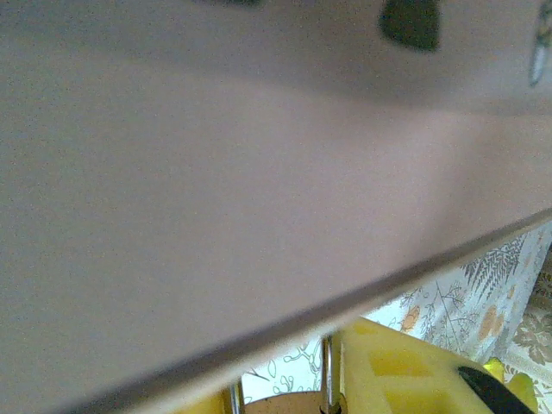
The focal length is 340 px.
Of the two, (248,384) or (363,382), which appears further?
(248,384)

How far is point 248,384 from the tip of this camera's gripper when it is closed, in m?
0.067

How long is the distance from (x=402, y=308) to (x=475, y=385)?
16.9 centimetres

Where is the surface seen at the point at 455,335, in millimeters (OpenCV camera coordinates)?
(156, 113, 293)

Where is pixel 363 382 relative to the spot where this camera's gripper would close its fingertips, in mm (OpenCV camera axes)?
(13, -3, -34)

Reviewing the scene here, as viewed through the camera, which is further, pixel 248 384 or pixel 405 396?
pixel 248 384

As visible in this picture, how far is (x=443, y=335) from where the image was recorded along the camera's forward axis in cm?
27.5

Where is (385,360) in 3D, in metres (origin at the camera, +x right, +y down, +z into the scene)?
(0.023, 0.033, 0.072)

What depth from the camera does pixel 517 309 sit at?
41.3 cm

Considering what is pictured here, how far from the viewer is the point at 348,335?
0.249ft

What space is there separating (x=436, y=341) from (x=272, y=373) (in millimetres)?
177

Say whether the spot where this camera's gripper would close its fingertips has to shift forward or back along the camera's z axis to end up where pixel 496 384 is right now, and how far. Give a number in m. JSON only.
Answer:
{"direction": "back", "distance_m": 0.036}

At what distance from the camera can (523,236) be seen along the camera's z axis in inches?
13.78

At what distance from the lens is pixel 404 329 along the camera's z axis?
0.226m

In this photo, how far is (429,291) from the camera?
23.6 centimetres

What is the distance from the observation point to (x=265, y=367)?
0.148 meters

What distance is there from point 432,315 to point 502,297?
16.4 centimetres

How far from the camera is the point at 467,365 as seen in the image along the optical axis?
0.063 meters

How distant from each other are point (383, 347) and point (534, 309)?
1.756ft

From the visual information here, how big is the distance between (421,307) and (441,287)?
0.088ft

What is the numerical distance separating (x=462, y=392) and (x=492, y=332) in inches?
15.13

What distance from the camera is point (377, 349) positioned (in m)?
0.071

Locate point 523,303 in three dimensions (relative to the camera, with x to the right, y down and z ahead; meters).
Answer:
(0.313, 0.122, 0.424)

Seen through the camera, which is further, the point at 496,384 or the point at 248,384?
the point at 248,384
